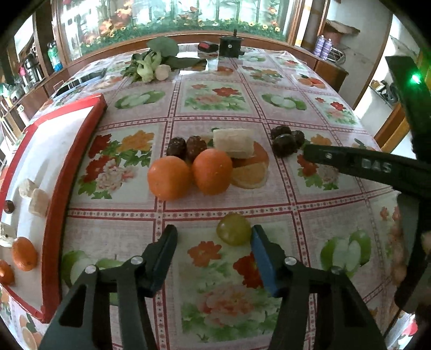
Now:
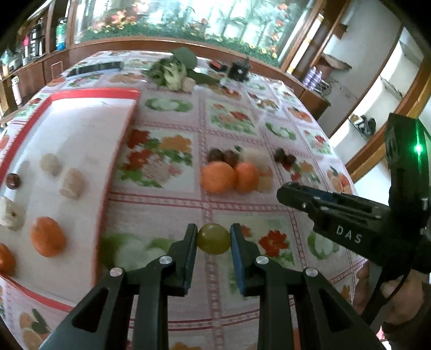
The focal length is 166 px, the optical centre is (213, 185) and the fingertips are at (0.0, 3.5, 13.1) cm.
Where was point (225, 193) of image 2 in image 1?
[185, 196]
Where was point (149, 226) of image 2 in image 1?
[97, 243]
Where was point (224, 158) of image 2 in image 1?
[186, 149]
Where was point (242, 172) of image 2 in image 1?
[198, 167]
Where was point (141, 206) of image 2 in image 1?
[91, 221]
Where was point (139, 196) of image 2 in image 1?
[90, 210]
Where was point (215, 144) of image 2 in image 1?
[185, 131]
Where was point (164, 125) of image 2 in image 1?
[128, 124]
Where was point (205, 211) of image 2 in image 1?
[155, 224]
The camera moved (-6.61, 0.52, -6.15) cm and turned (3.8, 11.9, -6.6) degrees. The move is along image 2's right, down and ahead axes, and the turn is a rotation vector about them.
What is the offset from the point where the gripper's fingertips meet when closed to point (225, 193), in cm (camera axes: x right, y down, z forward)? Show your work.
Match in image 1: (185, 196)
Lens distortion: small
With the camera's turn undone = (185, 196) rotated by (-3.8, -11.9, 6.6) degrees = (146, 203)
Parallax in x = 146 - 225 = -79 px
Pixels from centre = 146 - 213 = -67 px
Depth = (focal length * move right - pixels from centre * move ahead) / parallax = (166 * (-6.61) - (-67) * (-6.15)) / (-79) = (-1097.26 - 412.05) / (-79) = -1509.31 / (-79) = 19.1 cm
Right of the camera = (x - centre x) * depth / focal length = (225 - 213) * 19.1 / 166 = 1.4 cm
Down from the camera = (y - centre y) * depth / focal length = (193 - 185) * 19.1 / 166 = 0.9 cm
From the fingertips = (right, down, depth) - fingertips = (1.4, 0.9, 19.1) - (0.0, 3.5, 13.1) = (1.4, -2.6, 6.0) cm
Between the fingers? no
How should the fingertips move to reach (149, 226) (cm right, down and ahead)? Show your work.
Match in image 1: (97, 243)
Lens distortion: too large to triangulate
Depth ~ 14.6 cm
Right of the camera ~ -6.0 cm
Down from the camera ~ 3.8 cm
From the fingertips = (right, down, depth) - fingertips = (-6.0, 3.8, 14.6) - (0.0, 3.5, 13.1) = (-6.0, 0.3, 1.5) cm
Between the fingers? no
